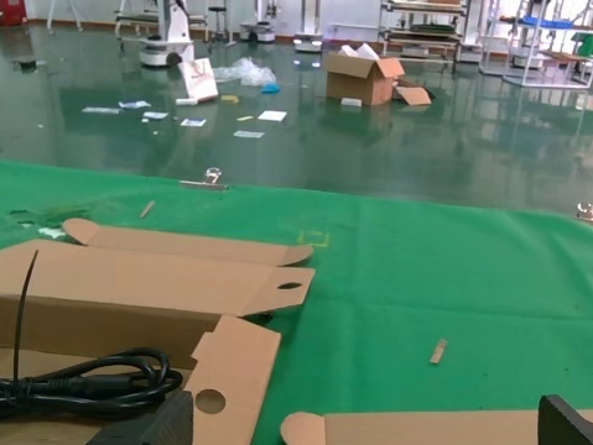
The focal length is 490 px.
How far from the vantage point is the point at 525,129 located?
11.760ft

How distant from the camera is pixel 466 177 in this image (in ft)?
9.20

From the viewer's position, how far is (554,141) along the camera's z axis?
3.35 m

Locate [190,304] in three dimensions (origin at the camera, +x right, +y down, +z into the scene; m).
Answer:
(-0.090, 0.070, 0.425)

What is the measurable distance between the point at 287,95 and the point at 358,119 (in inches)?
29.77

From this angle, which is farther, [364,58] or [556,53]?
[556,53]

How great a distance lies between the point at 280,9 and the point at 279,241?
5.65 m

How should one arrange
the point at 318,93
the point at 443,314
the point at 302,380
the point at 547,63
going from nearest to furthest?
the point at 302,380 → the point at 443,314 → the point at 318,93 → the point at 547,63

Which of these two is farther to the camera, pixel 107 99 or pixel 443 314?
pixel 107 99

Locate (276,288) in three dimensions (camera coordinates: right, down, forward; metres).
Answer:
(-0.018, 0.063, 0.473)

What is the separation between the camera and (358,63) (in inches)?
154.77

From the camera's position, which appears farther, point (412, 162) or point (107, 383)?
point (412, 162)

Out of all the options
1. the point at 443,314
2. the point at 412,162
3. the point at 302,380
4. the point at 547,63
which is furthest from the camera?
the point at 547,63

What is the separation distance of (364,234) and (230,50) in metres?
5.28

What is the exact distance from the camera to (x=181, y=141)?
3165 mm

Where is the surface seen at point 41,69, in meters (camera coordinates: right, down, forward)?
(-2.302, -1.388, 4.495)

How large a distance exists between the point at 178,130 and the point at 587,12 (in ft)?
13.42

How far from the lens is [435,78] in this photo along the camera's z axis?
191.49 inches

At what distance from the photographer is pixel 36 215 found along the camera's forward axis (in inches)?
26.16

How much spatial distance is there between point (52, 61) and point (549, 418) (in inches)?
214.68

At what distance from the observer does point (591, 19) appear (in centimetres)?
447.1

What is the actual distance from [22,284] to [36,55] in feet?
17.44

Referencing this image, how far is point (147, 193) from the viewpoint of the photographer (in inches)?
29.28
